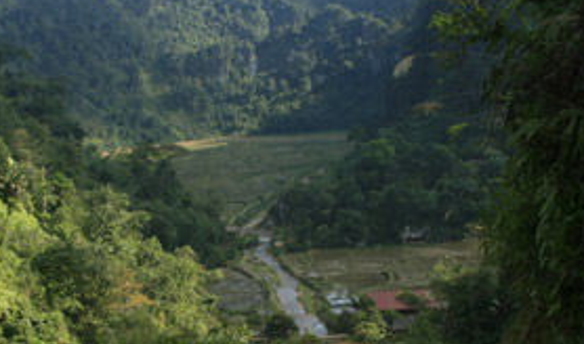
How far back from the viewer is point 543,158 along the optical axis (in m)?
4.30

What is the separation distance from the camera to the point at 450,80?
4881 cm

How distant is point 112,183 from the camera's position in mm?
44985

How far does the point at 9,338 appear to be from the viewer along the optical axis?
2035cm

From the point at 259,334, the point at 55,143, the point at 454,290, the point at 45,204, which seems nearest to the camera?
the point at 454,290

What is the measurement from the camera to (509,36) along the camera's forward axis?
14.3ft

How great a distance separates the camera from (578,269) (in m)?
3.92

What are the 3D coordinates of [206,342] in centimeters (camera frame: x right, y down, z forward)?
(-89, 180, 850)

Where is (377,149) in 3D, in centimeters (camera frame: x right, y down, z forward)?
(510, -125, 4989)

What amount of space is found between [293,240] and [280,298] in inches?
444

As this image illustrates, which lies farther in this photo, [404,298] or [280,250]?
[280,250]

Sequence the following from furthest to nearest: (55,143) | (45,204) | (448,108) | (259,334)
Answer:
(55,143)
(45,204)
(259,334)
(448,108)

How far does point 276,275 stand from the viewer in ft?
140

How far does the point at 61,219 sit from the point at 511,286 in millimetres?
30128

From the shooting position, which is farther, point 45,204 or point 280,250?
point 280,250

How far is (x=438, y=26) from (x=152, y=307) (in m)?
21.2

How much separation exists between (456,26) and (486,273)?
14206mm

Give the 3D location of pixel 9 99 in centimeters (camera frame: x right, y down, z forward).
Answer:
(-1646, -415, 4834)

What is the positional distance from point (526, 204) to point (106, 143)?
77451mm

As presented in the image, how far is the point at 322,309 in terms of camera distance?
32.2 meters

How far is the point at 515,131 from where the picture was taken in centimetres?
440

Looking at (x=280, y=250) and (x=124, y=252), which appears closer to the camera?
(x=124, y=252)

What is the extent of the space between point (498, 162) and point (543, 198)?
138ft
